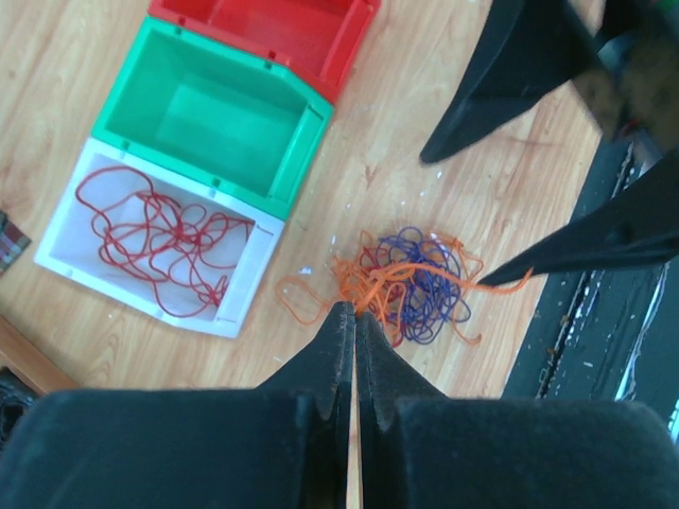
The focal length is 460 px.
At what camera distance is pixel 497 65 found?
7.21 inches

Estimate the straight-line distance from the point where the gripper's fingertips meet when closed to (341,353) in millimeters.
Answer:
49

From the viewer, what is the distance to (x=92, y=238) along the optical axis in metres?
0.432

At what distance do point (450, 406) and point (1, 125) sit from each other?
2.028 ft

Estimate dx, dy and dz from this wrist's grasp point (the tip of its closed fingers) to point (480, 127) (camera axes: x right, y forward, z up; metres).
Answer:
(0.063, 0.072, 0.082)

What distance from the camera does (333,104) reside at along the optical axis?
0.443 metres

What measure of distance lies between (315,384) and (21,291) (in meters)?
0.520

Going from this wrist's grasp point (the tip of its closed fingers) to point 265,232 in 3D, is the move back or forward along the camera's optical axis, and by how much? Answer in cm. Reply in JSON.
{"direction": "forward", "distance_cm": 28.2}

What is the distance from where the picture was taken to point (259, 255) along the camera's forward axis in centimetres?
43.2

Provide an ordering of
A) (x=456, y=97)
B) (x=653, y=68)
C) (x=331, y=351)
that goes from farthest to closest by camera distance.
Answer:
1. (x=456, y=97)
2. (x=653, y=68)
3. (x=331, y=351)

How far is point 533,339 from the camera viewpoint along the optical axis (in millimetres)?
447

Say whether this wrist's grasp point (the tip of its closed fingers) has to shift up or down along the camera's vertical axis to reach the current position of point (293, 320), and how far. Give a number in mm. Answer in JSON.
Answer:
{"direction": "down", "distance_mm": 47}

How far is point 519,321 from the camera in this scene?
44.5 cm

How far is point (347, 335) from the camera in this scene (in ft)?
0.369

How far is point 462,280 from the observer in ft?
1.459

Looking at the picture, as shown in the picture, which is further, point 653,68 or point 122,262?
point 122,262

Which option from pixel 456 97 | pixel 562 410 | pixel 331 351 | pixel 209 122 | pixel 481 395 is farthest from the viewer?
pixel 209 122

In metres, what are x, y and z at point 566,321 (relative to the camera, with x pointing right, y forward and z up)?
(0.225, 0.444, -0.067)

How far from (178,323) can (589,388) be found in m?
0.389

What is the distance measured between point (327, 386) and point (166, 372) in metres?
0.435

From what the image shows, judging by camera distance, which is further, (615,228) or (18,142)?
(18,142)

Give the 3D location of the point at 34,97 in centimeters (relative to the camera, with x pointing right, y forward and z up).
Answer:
(-32.9, 50.4, 17.0)

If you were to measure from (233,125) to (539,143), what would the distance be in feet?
1.031

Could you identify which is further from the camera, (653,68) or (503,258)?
(503,258)

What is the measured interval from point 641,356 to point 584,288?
3.29 inches

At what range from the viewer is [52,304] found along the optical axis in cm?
48.4

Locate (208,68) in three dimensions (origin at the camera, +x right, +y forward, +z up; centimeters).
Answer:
(-12.7, 45.1, 18.1)
